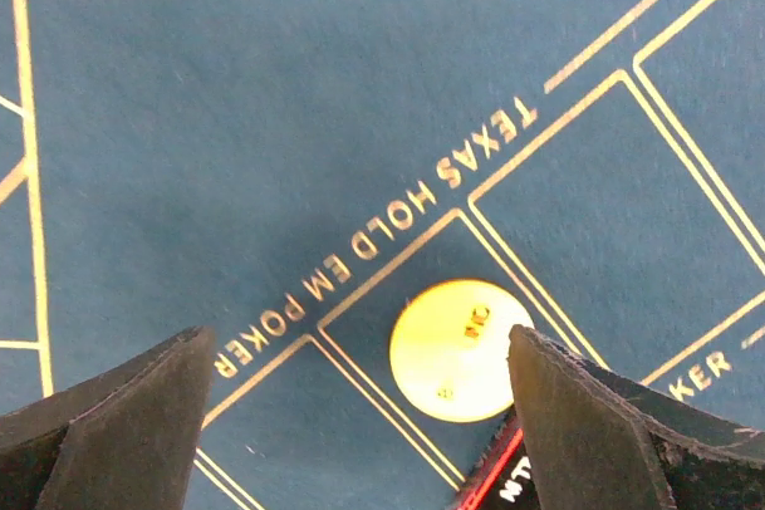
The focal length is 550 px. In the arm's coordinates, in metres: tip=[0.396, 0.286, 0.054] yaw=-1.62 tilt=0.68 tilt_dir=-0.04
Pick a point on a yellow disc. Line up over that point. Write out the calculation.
Yellow disc: pixel (454, 324)
Going straight down, the gripper lands at: (357, 338)
Gap right in the picture ≈ 0.031 m
Gap up in the picture ≈ 0.006 m
Picture right, in the arm's axes = (cos(yaw), sin(yaw)) = (cos(-1.62), sin(-1.62)) = (-0.049, -0.999)
Picture up, in the arm's axes = (-sin(yaw), cos(yaw)) = (0.999, -0.049)
Move = gap right × picture right + gap up × picture up = 0.031 × (-0.049, -0.999) + 0.006 × (0.999, -0.049) = (0.004, -0.031) m
New position = tip + move = (0.396, 0.286) + (0.004, -0.031) = (0.400, 0.255) m
Length of the move = √(0.004² + (-0.031)²) = 0.031 m
Already lined up (within 0.02 m)? 0.031 ≥ 0.02, so no
